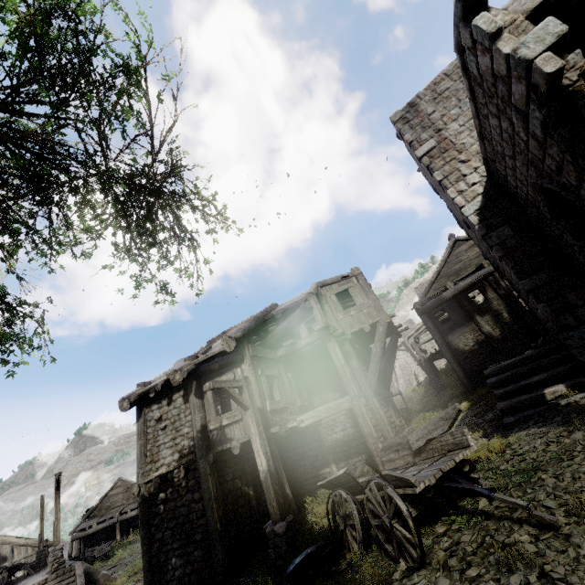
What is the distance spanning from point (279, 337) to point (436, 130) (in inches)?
387

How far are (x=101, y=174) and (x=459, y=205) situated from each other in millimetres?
10119

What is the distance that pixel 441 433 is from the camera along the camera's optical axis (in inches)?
223

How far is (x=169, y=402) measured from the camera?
10805mm

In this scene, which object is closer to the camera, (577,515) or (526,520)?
(577,515)

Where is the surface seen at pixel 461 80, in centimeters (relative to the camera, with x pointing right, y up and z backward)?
(589, 739, -1021)

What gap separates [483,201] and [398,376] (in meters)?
33.0

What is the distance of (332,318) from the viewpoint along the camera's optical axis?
1406 centimetres

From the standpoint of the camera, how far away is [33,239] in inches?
110

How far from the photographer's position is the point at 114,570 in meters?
19.1

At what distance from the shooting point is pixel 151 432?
10680mm

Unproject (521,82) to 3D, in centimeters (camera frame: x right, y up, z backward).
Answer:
(332, 305, -425)

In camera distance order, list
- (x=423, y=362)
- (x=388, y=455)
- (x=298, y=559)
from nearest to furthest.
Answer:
(x=298, y=559)
(x=388, y=455)
(x=423, y=362)

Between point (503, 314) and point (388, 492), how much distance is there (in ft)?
58.1

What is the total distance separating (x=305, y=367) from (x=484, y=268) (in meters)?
12.3

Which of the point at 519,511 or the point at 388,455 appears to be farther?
the point at 388,455

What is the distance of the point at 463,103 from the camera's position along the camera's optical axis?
10.0 meters

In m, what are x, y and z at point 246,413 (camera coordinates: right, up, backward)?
(-1.27, -3.34, -8.06)

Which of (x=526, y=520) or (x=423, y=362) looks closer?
(x=526, y=520)

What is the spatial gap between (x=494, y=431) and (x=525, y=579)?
601cm

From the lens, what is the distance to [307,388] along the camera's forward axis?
44.6ft

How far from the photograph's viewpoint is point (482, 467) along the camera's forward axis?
6.25 metres

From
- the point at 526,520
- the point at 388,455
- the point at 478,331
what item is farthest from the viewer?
the point at 478,331
